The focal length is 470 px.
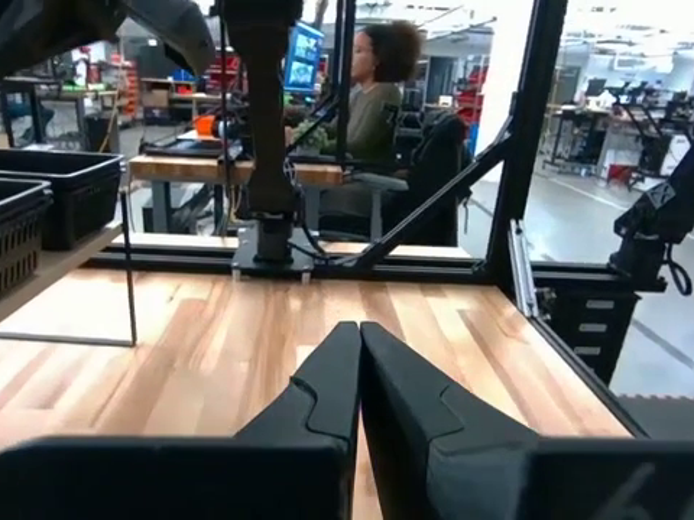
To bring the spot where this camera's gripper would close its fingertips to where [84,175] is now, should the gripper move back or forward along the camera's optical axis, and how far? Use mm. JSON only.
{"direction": "forward", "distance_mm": 274}

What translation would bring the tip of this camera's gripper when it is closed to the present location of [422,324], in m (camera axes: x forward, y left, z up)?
(0.535, -0.098, -0.068)

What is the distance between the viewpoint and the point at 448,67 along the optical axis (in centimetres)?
452.5

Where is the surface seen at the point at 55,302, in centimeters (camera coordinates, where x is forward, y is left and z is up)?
(61.5, 39.8, -5.8)

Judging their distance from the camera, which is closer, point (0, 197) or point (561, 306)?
point (0, 197)

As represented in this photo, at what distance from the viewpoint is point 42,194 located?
0.324 m

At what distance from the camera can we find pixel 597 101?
500.5 cm

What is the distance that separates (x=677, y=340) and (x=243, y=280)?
2.810 meters

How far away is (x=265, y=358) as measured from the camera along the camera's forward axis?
53.2 cm

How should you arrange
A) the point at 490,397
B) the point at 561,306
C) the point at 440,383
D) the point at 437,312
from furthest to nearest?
the point at 561,306, the point at 437,312, the point at 490,397, the point at 440,383

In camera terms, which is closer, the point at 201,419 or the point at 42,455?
the point at 42,455

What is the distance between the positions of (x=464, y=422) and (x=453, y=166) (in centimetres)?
190.9

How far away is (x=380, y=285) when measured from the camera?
758 millimetres

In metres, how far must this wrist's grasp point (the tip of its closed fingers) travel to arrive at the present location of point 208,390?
0.405

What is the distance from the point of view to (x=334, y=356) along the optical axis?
0.274 feet

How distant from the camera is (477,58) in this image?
14.717 feet

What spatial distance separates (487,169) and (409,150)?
48.60 inches

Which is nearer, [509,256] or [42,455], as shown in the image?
[42,455]

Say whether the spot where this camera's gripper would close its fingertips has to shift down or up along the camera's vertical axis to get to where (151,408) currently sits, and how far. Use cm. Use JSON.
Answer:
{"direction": "down", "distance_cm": 12.3}

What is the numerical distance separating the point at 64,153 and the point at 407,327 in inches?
17.70

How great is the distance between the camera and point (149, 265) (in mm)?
740

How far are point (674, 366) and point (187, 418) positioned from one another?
105.70 inches

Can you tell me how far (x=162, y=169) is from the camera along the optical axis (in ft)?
5.565

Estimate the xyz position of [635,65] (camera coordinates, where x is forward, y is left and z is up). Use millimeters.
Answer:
(4846, -2904, 1962)

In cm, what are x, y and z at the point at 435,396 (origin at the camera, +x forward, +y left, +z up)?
(6.9, -1.3, -2.0)

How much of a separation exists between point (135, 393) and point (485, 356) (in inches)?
15.79

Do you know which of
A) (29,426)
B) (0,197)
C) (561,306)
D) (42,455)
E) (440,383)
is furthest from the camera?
(561,306)
